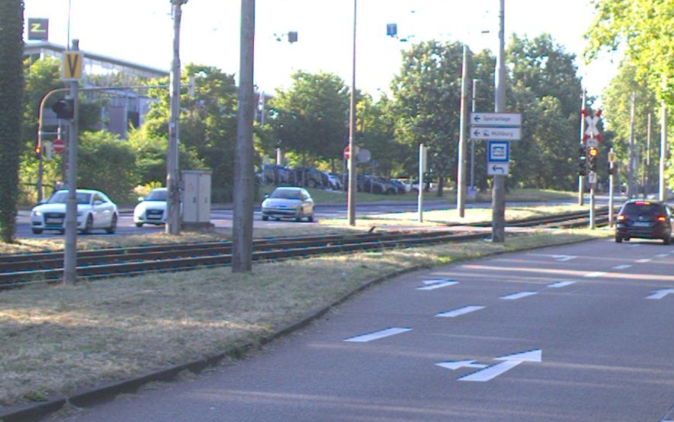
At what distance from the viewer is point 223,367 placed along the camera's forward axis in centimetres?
2245

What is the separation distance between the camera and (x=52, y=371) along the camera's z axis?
19039mm

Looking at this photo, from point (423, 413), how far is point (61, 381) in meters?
2.55

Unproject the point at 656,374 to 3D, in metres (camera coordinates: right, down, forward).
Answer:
(2.92, 1.48, 23.85)

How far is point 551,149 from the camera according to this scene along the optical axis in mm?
70404

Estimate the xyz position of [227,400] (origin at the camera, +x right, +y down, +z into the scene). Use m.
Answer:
(-0.81, 1.38, 19.34)

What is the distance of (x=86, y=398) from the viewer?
17956mm

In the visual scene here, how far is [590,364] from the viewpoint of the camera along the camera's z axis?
25053mm

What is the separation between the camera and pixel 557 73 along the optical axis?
70.5m

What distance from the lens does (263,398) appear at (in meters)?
19.6

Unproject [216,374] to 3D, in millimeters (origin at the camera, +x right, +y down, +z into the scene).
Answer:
(-992, 1341, 21638)

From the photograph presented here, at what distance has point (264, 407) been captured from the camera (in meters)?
18.9

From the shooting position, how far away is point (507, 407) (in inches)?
772
